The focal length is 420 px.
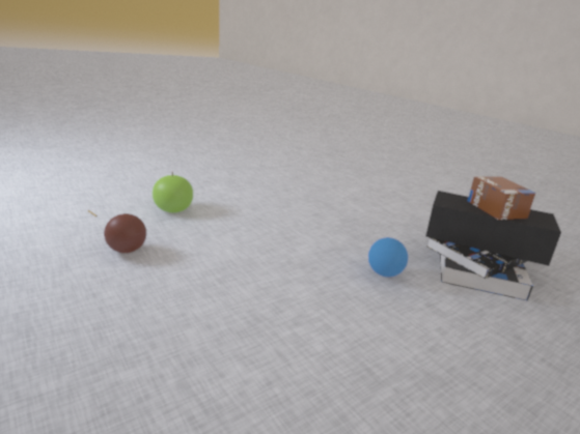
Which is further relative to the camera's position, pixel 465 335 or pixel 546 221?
pixel 546 221

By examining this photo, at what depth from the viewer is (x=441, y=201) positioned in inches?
29.36

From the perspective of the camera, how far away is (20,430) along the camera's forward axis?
0.404 m

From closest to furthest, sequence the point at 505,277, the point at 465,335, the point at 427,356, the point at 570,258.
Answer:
the point at 427,356 < the point at 465,335 < the point at 505,277 < the point at 570,258

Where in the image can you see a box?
[501,197]

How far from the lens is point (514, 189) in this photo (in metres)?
0.690

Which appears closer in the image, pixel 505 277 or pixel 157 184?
pixel 505 277

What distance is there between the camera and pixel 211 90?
253.7 centimetres

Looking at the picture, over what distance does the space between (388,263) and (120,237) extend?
1.413 ft

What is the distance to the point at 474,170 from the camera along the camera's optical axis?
1376 mm

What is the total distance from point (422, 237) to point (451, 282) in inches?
6.88

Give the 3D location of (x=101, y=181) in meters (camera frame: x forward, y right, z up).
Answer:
(1.009, -0.449, 0.084)

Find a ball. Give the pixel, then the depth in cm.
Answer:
(125, 233), 67.8 cm

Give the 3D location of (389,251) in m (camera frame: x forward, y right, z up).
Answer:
(0.672, 0.161, -0.055)

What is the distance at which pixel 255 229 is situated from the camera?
0.838m

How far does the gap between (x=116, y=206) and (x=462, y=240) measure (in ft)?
2.251

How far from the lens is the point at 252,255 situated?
74.1 cm

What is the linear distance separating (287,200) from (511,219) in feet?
1.589

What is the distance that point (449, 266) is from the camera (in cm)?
69.6
